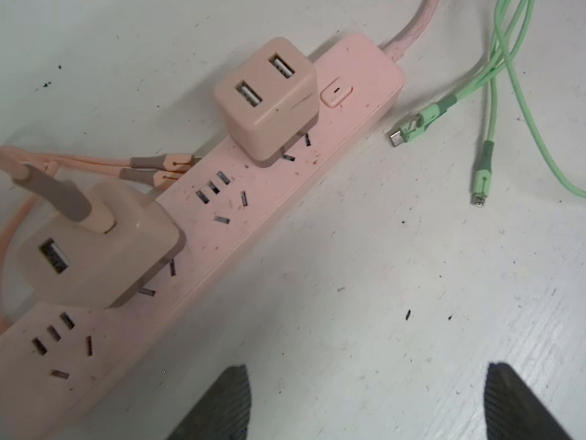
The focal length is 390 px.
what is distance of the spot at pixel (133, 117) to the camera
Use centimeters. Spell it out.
Twenty-four centimetres.
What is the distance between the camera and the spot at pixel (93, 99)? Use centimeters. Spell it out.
Twenty-five centimetres.
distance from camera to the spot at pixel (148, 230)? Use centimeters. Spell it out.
Sixteen centimetres.
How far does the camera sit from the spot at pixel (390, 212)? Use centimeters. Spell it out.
Twenty-two centimetres.
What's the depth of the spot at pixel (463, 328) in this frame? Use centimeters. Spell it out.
Twenty-one centimetres.
